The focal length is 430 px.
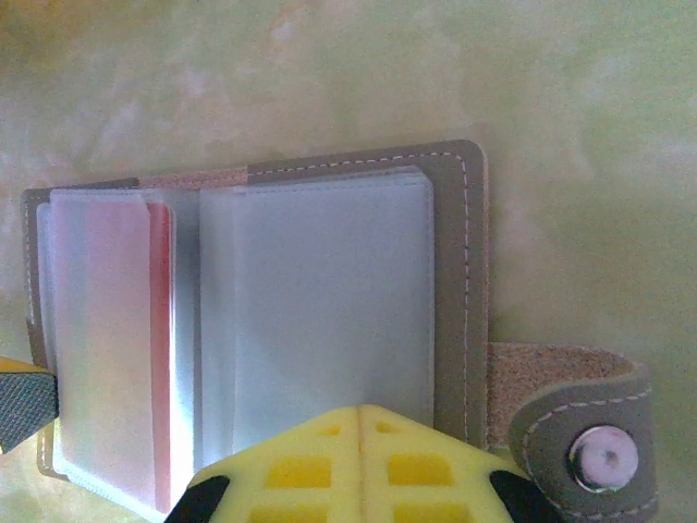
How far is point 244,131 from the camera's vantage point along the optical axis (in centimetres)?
11.6

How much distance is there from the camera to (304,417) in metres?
0.10

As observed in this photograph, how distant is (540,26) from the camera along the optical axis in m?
0.08

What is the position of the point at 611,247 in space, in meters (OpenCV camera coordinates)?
(0.048, -0.003, 0.078)

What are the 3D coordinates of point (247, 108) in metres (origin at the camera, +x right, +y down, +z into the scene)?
(-0.028, -0.042, 0.115)

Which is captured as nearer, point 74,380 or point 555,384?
point 555,384

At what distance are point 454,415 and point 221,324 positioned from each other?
60 mm

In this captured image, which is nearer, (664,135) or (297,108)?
(664,135)

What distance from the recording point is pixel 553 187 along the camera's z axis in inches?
3.24

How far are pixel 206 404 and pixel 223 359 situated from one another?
15mm

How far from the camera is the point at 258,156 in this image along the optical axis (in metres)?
0.11

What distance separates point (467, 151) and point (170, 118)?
91 mm

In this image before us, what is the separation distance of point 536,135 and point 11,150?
193 millimetres

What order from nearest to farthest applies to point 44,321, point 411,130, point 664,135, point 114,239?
1. point 664,135
2. point 411,130
3. point 114,239
4. point 44,321

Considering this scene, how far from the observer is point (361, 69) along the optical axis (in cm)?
10.0

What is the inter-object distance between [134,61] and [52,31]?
4.8cm

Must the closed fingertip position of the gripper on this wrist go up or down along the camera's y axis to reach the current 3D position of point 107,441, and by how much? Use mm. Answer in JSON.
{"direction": "down", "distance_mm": 18}

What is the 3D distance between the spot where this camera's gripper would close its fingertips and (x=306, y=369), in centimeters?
1.7

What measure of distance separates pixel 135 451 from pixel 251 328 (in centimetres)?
5.8

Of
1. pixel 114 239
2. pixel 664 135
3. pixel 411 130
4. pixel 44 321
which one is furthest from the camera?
pixel 44 321

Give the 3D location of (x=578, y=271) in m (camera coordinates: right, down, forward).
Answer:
(0.043, 0.002, 0.081)

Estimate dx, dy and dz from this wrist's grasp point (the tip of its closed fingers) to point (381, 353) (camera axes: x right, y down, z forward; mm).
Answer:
(5, -17, -3)

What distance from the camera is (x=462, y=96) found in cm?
9.0

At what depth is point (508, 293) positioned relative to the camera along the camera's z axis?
86mm

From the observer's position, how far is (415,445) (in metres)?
0.07

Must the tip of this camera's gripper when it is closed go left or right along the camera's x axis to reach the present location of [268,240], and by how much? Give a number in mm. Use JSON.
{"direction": "left", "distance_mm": 22}
